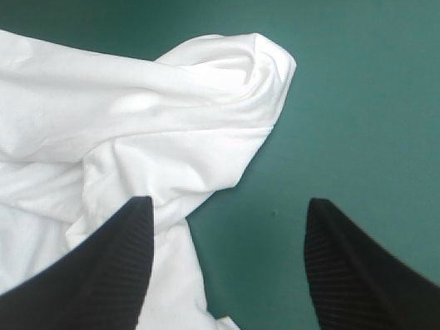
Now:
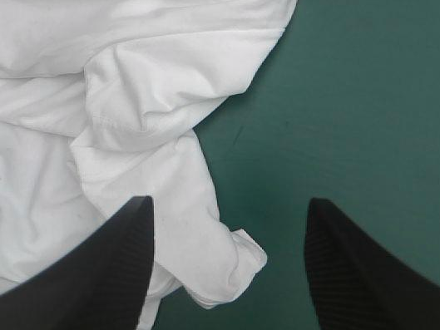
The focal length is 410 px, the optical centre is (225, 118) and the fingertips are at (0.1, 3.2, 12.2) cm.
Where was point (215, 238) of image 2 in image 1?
out of view
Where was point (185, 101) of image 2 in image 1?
[178, 194]
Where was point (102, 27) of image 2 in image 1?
[103, 123]
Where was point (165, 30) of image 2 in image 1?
[162, 128]
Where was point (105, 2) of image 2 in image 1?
[105, 96]
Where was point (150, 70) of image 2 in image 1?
[145, 164]
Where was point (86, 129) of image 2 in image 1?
[81, 217]
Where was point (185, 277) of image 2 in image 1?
out of view
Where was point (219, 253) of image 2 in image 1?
out of view
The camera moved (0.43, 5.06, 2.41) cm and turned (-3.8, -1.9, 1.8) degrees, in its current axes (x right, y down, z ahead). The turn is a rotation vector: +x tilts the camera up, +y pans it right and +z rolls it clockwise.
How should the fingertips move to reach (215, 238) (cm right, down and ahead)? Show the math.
Match in image 1: out of view, so can't triangulate
Depth ≈ 28.2 cm
Right of the camera = (x - centre x) · depth / focal length = (215 - 225) · 28.2 / 410 = -0.7 cm
Down from the camera = (y - centre y) · depth / focal length = (238 - 118) · 28.2 / 410 = 8.3 cm
Offset = (right, down, depth) - fingertips = (-0.7, 8.3, 28.2) - (0.1, 3.2, 12.2) = (-0.8, 5.1, 16.0) cm
Would the fingertips close on that exact spot? no
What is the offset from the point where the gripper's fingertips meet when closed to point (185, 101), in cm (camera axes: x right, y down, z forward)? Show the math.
Match in image 1: (178, 194)
Lens distortion: small
Corrected for the turn = (178, 194) rotated by (3.8, 1.9, -1.8) degrees = (194, 167)
Parallax in y = 167 - 101 = 66 px
Pixels from centre = 167 - 118 = 49 px
Depth = (focal length · move down - pixels from centre · move ahead) / parallax = (410 · 5.06 - 49 · 2.41) / 66 = (2074.6 - 118.09) / 66 = 1956.51 / 66 = 29.6 cm
Right of the camera = (x - centre x) · depth / focal length = (185 - 225) · 29.6 / 410 = -2.9 cm
Down from the camera = (y - centre y) · depth / focal length = (101 - 118) · 29.6 / 410 = -1.2 cm
Offset = (right, down, depth) - fingertips = (-2.9, -1.2, 29.6) - (0.1, 3.2, 12.2) = (-3.0, -4.4, 17.4) cm
Would the fingertips close on that exact spot? no
